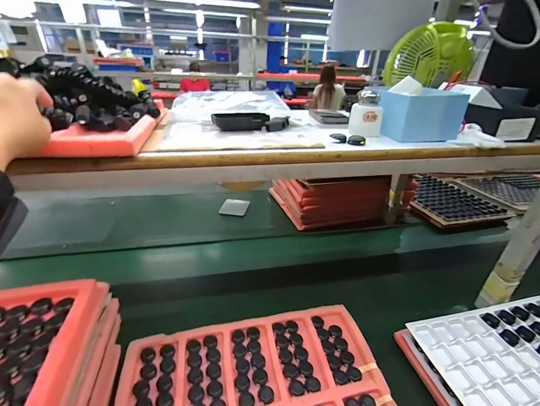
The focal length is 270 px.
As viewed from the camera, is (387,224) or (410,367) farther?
(387,224)

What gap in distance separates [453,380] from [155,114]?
76.4 centimetres

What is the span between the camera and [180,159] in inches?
15.36

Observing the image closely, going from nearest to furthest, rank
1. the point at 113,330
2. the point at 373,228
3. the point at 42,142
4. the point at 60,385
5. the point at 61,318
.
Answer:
the point at 42,142
the point at 60,385
the point at 61,318
the point at 113,330
the point at 373,228

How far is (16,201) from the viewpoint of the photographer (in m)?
0.278

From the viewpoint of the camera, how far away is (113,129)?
45.0 centimetres

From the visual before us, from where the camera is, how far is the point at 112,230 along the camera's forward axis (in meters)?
1.206

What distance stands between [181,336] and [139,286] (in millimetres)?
195

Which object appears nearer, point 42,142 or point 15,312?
point 42,142

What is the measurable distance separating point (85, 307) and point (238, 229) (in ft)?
2.280

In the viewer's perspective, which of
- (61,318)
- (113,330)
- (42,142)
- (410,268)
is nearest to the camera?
(42,142)

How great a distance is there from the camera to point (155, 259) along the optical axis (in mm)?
913

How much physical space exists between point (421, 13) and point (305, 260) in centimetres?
88.5

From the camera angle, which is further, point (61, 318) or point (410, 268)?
point (410, 268)

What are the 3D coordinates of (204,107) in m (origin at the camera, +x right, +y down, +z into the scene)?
(-0.160, -0.233, 0.660)

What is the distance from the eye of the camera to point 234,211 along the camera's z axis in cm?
112.0

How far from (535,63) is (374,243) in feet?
2.249

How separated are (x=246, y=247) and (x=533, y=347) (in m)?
0.777

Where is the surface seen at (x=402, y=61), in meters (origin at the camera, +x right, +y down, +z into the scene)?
(0.354, -0.376, 0.724)

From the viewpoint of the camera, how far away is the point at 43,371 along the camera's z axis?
0.357 metres

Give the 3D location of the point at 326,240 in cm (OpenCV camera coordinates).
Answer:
(21.5, 14.3, 103.8)

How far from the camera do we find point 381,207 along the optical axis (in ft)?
3.484

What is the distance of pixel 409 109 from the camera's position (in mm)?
471
